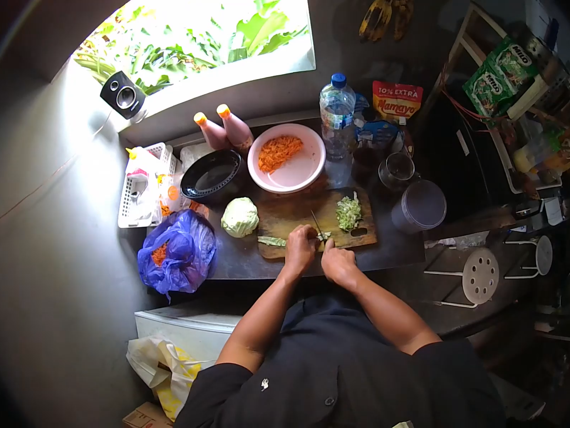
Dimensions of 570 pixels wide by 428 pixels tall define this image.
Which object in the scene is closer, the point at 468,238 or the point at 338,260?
the point at 338,260

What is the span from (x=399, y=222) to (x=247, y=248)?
0.462m

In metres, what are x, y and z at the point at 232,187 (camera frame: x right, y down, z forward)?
(-0.167, -0.082, 0.676)

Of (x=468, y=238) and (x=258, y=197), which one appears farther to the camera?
(x=468, y=238)

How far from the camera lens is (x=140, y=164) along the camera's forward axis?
63.7cm

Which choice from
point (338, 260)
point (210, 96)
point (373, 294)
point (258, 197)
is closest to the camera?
point (373, 294)

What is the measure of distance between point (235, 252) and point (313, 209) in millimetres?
280

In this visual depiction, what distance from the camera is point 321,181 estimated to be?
67.3 cm

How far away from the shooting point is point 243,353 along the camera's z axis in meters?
0.333

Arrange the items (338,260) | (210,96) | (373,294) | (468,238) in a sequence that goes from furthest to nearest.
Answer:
(468,238)
(210,96)
(338,260)
(373,294)

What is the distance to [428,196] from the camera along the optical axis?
45.6cm

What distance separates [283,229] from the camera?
0.640 meters

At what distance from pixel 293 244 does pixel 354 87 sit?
0.504 meters

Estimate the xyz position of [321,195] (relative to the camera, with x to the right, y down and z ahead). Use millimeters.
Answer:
(111, -55, 655)

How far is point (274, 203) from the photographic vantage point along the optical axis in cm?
67.8

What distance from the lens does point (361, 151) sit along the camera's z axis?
569mm

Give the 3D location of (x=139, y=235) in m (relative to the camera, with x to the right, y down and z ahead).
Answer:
(-0.589, 0.083, 0.740)

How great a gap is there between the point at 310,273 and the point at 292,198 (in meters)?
0.263

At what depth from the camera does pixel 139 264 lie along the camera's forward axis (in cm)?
58.3

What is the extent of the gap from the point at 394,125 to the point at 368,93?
139mm

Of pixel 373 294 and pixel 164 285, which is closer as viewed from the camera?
pixel 373 294

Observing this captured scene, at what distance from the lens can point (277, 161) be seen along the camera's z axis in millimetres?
692

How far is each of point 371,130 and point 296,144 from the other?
24.5 centimetres
